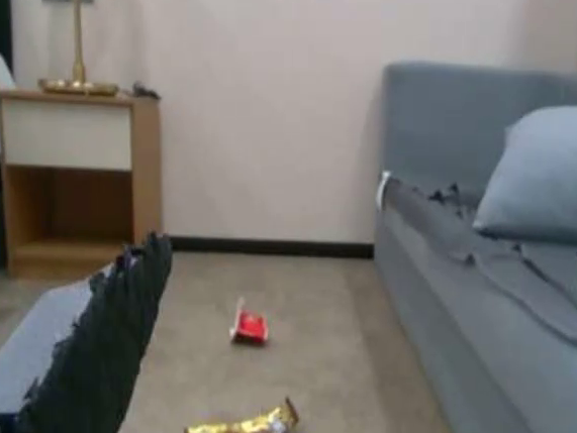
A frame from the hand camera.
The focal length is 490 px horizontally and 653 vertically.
What is the depth value of pixel x=262, y=27? (Unit: m) A rough figure will do.
Answer: 1.8 metres
Estimate depth: pixel x=158, y=22. (Unit: m) A rough figure will do.
Answer: 1.9 metres
Pixel x=453, y=76 is how far from the camera? (Unit: m) A rough figure will do.
Answer: 1.7 metres
how far away is pixel x=170, y=430 from pixel x=109, y=158
(Unit: m) A rough figure will do.
Answer: 0.8 metres
